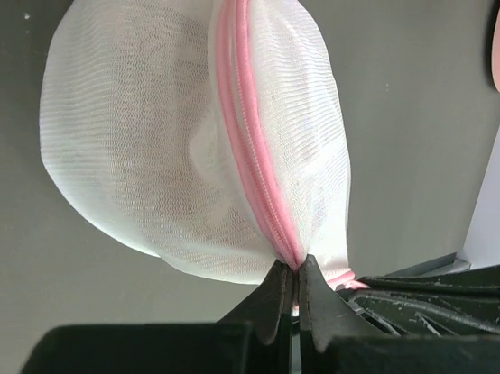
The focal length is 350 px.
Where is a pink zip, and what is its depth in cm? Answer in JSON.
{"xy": [249, 149], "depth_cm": 12.2}
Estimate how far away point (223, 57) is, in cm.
12.2
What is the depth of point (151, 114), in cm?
14.5
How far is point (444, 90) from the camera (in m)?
0.448
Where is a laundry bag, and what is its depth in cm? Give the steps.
Position in the image: (193, 134)
Edge pixels: (41, 143), (346, 143)
Size in pixels = 346 - 41 = 305 px
Physical size ~ 14.0 cm
Depth = focal length * physical size / size in pixels = 350 * 14.0 / 305 = 16.1 cm
